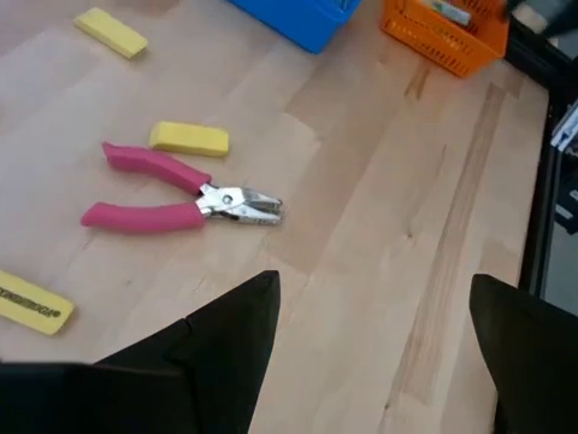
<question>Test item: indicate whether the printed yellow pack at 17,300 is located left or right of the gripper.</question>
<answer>Left, no doubt.</answer>
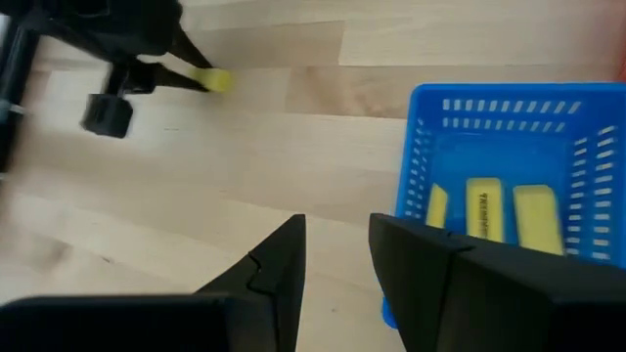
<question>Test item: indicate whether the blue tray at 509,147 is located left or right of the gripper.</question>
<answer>Right, no doubt.</answer>
